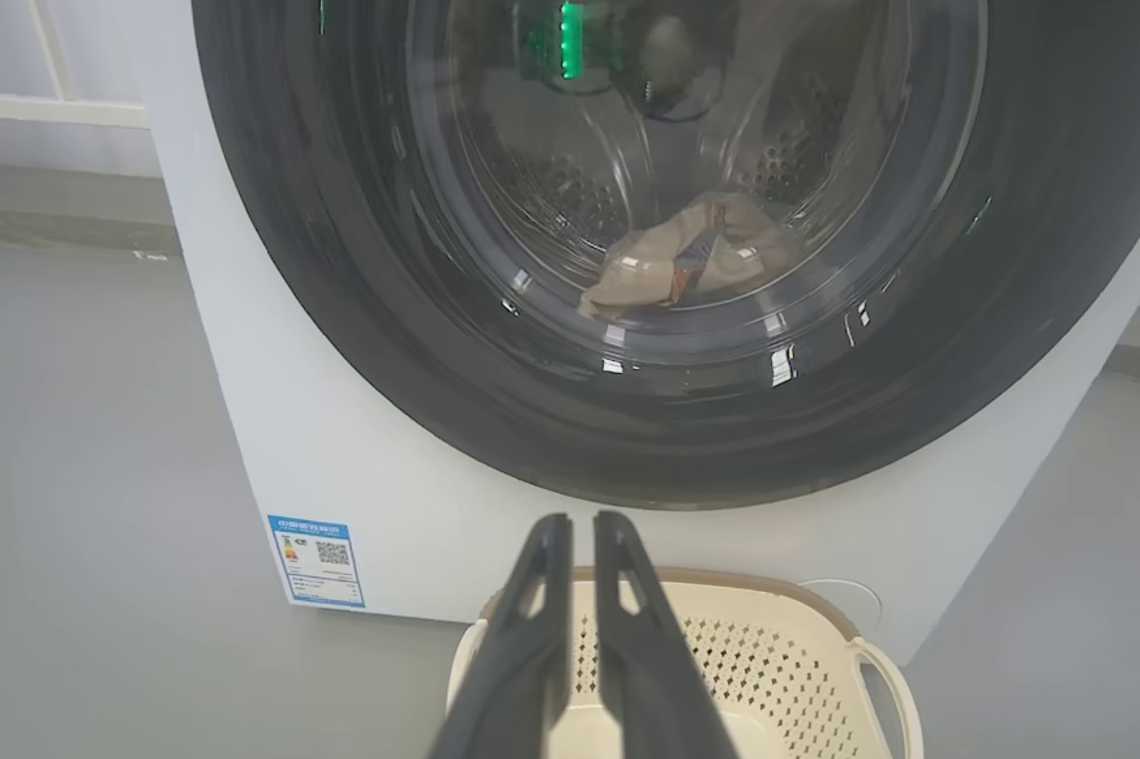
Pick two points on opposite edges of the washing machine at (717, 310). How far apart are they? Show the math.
Actual size ≈ 59.0 cm
Opposite edges: (200, 310), (1132, 310)
Apparent size = 1132 − 200 = 932 px
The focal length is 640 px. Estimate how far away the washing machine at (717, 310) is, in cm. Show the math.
Depth = focal length × actual size / apparent size = 640 × 59.0 / 932 = 40.5 cm
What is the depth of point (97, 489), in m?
0.710
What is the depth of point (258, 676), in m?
0.550
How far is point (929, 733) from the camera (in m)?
0.577
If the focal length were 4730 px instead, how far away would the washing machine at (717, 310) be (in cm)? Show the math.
Depth = focal length × actual size / apparent size = 4730 × 59.0 / 932 = 299.4 cm
